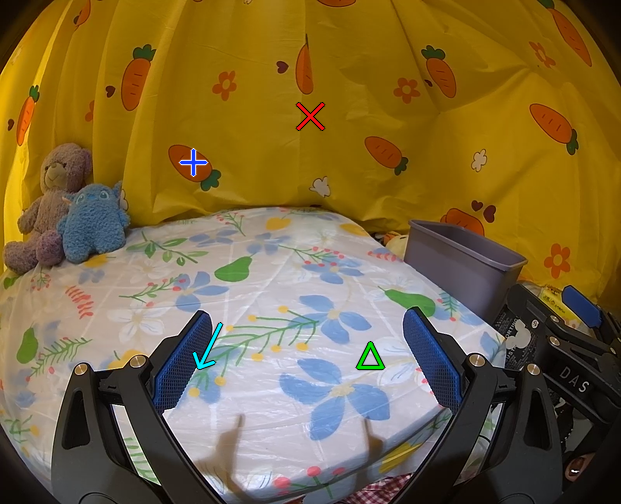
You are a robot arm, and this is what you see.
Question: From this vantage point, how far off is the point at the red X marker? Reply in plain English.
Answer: It's roughly 48.7 centimetres from the lens.

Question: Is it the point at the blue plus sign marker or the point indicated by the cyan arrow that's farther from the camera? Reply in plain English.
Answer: the point at the blue plus sign marker

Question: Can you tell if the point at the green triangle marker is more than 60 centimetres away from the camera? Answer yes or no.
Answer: No.

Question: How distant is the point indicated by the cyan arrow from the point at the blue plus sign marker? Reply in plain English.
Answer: Looks like 51.7 centimetres.

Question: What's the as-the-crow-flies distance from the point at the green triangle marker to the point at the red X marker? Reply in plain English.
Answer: They're about 49.6 centimetres apart.

